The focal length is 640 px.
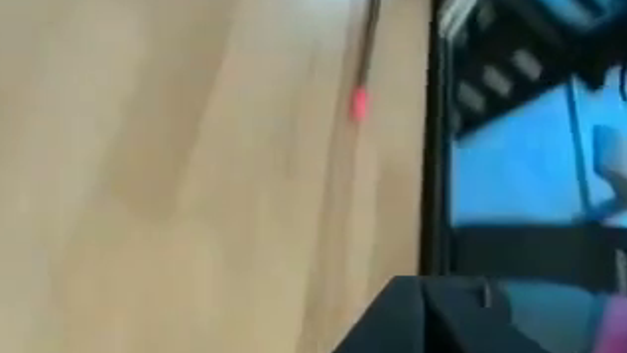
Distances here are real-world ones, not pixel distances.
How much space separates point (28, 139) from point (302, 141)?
0.183 m

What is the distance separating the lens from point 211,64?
0.430 meters

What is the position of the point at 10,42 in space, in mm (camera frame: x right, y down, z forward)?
(-158, -70, 349)

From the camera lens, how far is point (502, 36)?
2.494ft

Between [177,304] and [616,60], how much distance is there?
0.646m

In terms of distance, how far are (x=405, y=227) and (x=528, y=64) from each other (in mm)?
398

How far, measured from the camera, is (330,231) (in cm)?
43.7

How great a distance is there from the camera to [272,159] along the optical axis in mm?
431

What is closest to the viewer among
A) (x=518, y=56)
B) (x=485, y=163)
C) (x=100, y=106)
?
(x=100, y=106)

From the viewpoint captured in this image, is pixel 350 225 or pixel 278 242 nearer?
pixel 278 242

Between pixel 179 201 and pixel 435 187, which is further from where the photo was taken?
pixel 435 187

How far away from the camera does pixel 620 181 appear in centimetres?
88.4

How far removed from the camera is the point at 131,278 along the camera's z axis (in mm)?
337

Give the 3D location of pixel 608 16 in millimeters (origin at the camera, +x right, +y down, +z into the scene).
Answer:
(355, -192, 754)

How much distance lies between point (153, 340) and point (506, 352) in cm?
28.4

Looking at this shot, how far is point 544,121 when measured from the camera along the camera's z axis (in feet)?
8.120

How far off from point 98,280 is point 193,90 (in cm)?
14.0

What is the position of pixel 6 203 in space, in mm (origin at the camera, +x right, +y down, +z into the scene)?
(-145, 13, 314)

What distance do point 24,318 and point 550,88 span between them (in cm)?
69.3

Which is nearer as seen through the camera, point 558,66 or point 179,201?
point 179,201

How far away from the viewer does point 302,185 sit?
43.8cm

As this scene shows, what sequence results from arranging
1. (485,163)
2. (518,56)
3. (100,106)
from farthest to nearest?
(485,163)
(518,56)
(100,106)

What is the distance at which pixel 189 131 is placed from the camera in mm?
398
